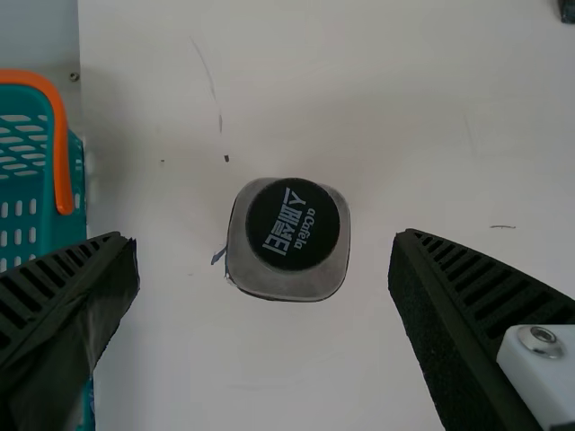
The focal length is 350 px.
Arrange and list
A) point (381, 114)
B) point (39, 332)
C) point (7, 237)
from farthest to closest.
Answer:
point (7, 237) > point (381, 114) > point (39, 332)

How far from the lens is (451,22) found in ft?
1.157

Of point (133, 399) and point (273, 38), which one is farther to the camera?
point (273, 38)

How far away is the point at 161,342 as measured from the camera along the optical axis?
0.947 ft

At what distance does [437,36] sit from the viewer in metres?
0.349

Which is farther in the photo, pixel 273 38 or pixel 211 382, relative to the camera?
pixel 273 38

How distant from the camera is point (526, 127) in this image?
0.333 meters

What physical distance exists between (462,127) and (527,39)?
0.405ft

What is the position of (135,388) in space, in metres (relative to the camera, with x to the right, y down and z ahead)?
(-0.123, 0.145, 0.281)

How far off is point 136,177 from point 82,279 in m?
0.245

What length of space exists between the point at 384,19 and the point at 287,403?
0.370 m

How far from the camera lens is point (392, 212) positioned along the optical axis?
0.314 m

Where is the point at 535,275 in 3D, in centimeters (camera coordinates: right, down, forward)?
(21.9, 5.8, 30.7)

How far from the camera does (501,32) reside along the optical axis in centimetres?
35.2

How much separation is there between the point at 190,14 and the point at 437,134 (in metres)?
0.268

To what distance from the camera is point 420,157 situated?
12.78 inches

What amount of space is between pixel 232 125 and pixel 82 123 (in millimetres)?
140

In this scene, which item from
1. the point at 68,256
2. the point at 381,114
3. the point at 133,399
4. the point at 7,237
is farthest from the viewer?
the point at 7,237

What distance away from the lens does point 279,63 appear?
1.111ft

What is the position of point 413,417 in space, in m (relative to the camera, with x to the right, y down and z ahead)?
(0.103, 0.169, 0.282)

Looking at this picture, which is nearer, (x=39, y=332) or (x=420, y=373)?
(x=39, y=332)

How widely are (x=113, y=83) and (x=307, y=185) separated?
0.906 feet

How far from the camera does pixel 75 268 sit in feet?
0.304
